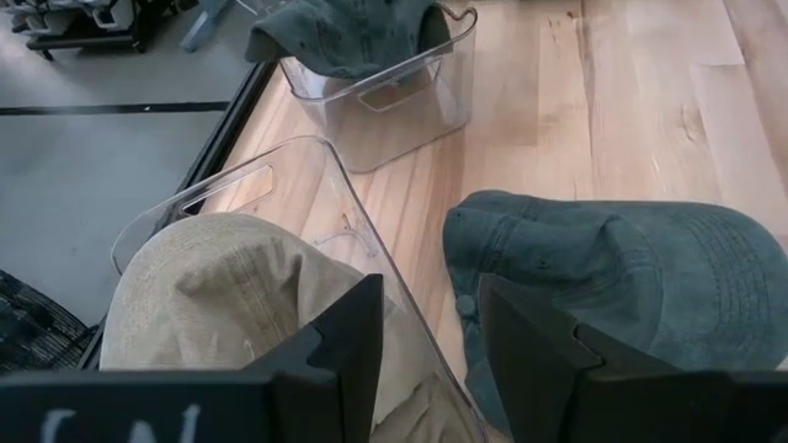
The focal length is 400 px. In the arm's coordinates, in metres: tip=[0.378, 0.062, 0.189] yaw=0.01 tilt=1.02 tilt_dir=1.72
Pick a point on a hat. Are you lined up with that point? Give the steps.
Hat: at (663, 271)
Spot straight below the gripper: (476, 425)
Error right in the image ≈ 0.126 m
Error up in the image ≈ 0.074 m
Image right, in the arm's axes = (cos(yaw), sin(yaw)) = (cos(0.01), sin(0.01)) = (1.000, 0.010)
Image up, in the arm's axes = (-sin(yaw), cos(yaw)) = (-0.010, 1.000)
Move = error right * image right + error up * image up = 0.126 * (1.000, 0.010) + 0.074 * (-0.010, 1.000) = (0.125, 0.075) m
New position = tip + move = (0.378, 0.062) + (0.125, 0.075) = (0.503, 0.137) m
Distance to move = sqrt(0.125^2 + 0.075^2) = 0.146 m
Lined up (within 0.02 m)? 0.146 >= 0.02, so no
